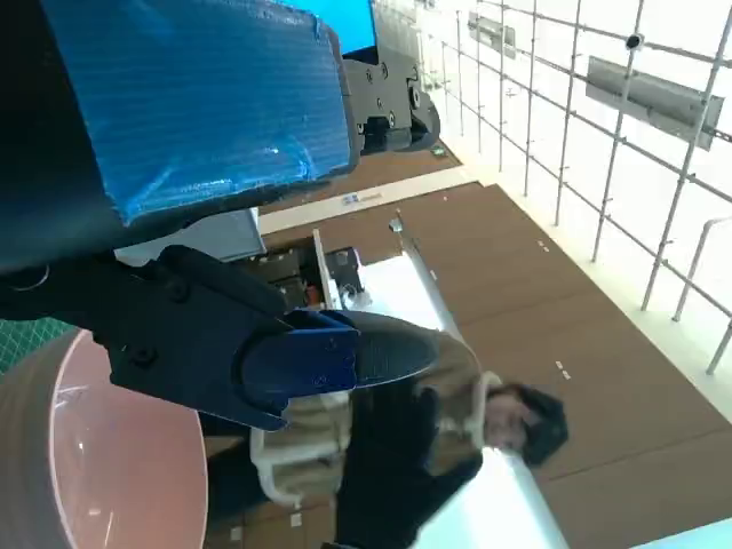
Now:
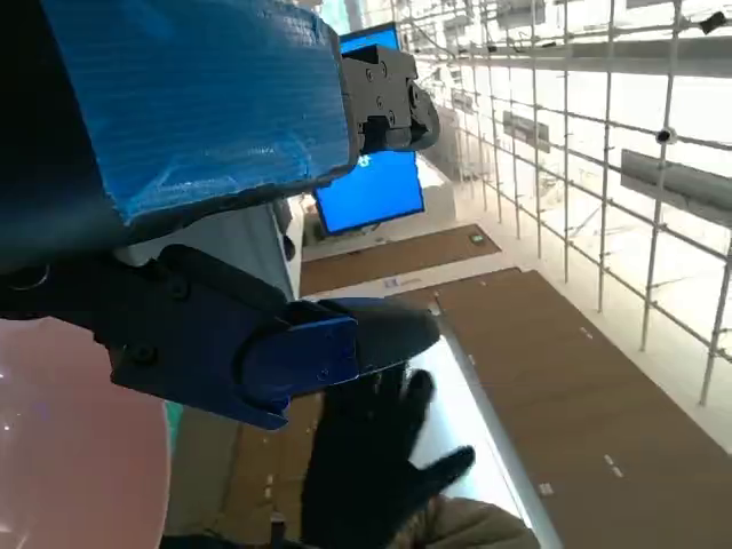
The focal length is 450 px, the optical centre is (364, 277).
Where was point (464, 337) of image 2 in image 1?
[425, 251]
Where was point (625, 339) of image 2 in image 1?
[578, 251]
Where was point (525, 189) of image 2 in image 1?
[488, 98]
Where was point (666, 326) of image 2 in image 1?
[617, 238]
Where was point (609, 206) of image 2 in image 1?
[571, 117]
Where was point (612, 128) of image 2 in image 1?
[581, 32]
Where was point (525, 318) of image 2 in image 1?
[485, 233]
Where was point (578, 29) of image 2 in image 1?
out of view
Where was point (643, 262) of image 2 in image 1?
[601, 175]
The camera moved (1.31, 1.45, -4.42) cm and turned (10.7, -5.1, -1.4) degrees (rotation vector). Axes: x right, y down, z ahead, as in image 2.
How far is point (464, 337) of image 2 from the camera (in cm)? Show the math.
Match in image 1: (425, 251)
Lens distortion: small
Corrected for the turn = (425, 251) rotated by (-10.7, 5.1, 1.4) degrees = (467, 338)
Parallax in x = 467 - 464 = 3 px, too small to triangulate
Depth by eye ≈ 324.6 cm
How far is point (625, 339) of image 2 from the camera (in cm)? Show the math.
Match in image 1: (578, 251)
Lens distortion: small
Corrected for the turn = (578, 251) rotated by (-10.7, 5.1, 1.4) degrees = (631, 342)
Parallax in x = 631 - 625 = 6 px, too small to triangulate
Depth by eye ≈ 302.9 cm
